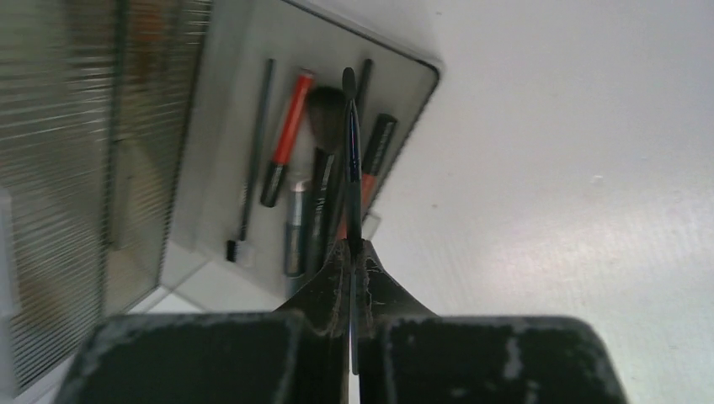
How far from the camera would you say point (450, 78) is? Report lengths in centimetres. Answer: 21.0 cm
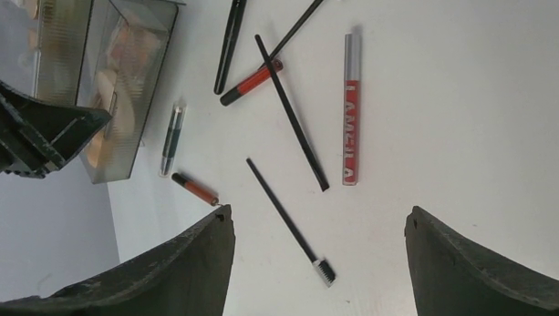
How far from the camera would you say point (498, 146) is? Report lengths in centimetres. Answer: 25.8 cm
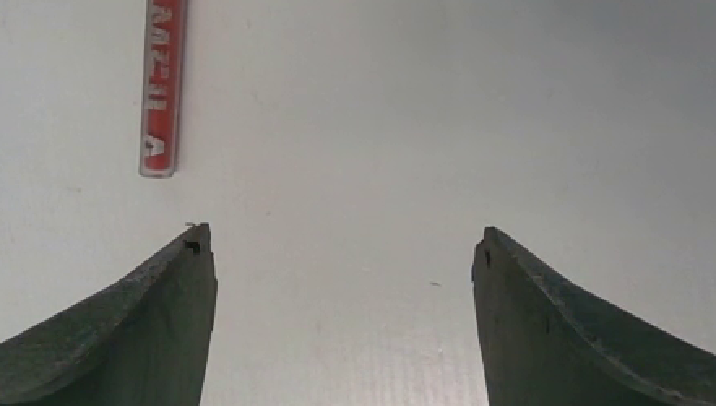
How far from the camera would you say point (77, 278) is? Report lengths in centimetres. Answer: 30.4 cm
